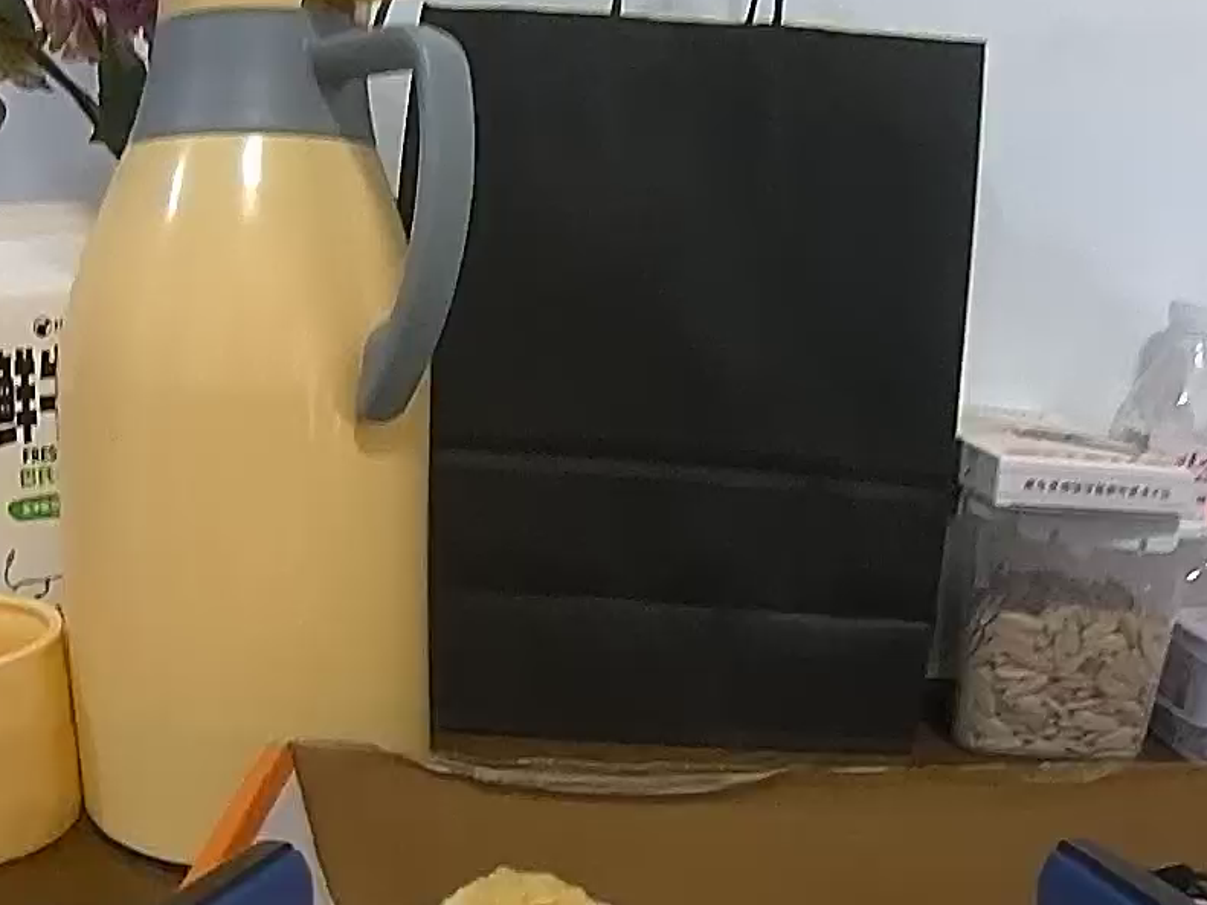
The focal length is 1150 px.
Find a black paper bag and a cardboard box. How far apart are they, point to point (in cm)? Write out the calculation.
Black paper bag: at (704, 338), depth ≈ 48.8 cm
Cardboard box: at (806, 888), depth ≈ 34.2 cm
Difference across the image ≈ 20.1 cm
Depth difference = 48.8 - 34.2 = 14.6 cm
Distance = √(difference across the image² + depth difference²) = √(20.1² + 14.6²) = 24.8 cm
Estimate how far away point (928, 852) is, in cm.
34.2
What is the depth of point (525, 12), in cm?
46.1
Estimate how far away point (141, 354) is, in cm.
33.2
